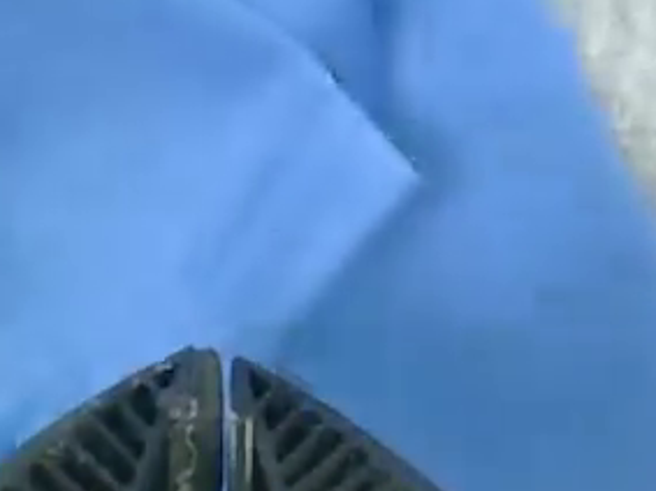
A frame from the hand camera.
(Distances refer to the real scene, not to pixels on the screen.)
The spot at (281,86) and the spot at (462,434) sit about 0.069m from each other.
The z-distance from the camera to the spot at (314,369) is 0.177m.
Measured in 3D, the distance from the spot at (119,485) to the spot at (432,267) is 0.084m.
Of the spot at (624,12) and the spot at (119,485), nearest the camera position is the spot at (119,485).
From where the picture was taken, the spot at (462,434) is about 0.184m away.
